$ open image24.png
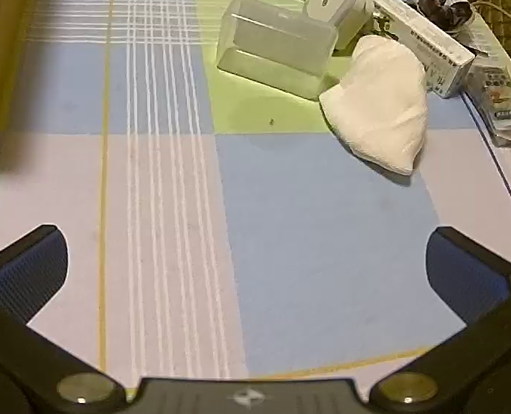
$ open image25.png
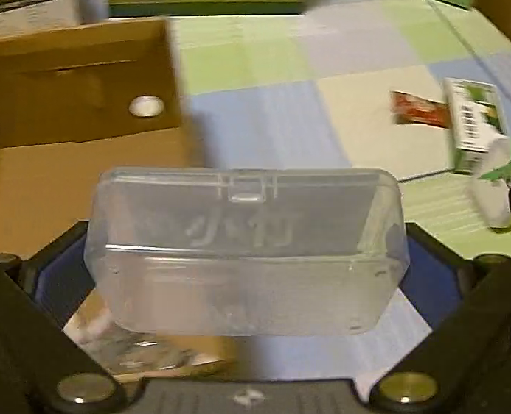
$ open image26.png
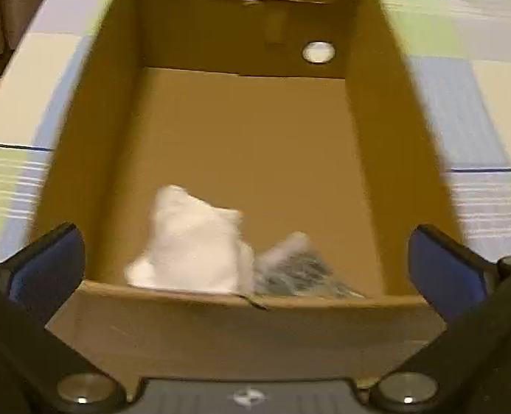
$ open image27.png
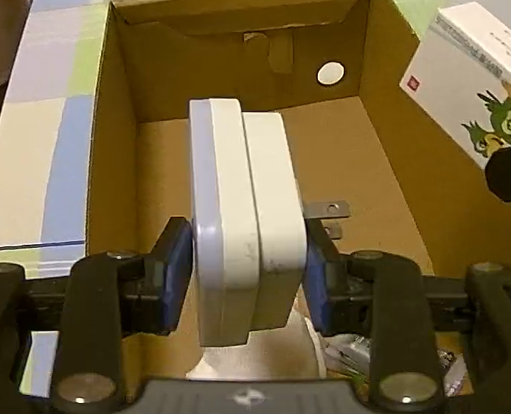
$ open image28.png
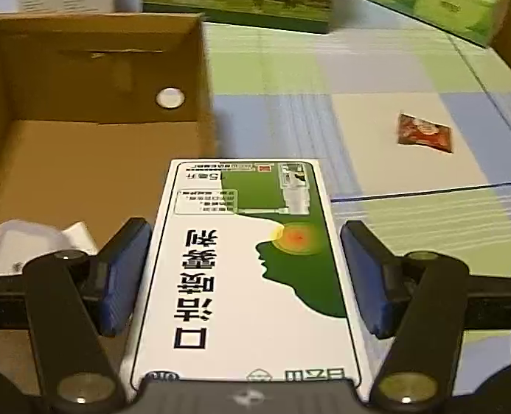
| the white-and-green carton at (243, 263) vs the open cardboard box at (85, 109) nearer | The white-and-green carton. |
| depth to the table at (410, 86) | 0.673 m. |
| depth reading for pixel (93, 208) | 0.483 m. |
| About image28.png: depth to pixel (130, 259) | 0.115 m. |
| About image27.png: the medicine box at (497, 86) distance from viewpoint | 0.175 m. |
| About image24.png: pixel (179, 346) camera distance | 0.295 m. |
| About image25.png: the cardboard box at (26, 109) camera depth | 0.496 m. |
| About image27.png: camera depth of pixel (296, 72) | 0.462 m. |
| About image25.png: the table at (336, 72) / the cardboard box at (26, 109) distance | 0.348 m. |
